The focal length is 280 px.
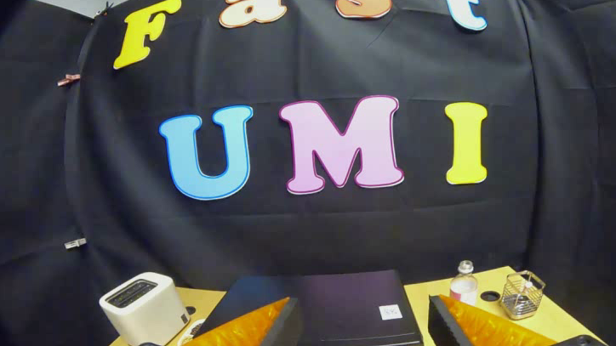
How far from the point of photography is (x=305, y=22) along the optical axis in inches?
32.97

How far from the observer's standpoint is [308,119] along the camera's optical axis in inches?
33.75

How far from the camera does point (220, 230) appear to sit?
895mm

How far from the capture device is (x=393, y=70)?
0.84 m

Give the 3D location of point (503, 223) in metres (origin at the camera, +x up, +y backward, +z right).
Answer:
(-0.212, -0.844, 0.724)

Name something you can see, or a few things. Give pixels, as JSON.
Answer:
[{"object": "toaster oven", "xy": [339, 335]}]

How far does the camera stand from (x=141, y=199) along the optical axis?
88.1 centimetres

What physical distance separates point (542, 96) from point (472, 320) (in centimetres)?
117.4

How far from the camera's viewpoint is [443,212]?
0.85 m

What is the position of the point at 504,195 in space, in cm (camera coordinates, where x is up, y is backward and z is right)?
(-9.0, -84.0, 71.9)

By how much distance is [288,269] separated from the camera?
35.25 inches

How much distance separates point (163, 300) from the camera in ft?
1.72

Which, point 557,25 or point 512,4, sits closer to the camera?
point 557,25

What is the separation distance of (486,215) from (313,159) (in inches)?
25.95

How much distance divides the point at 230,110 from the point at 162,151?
11.69 inches

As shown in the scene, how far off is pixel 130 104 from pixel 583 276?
75.14 inches
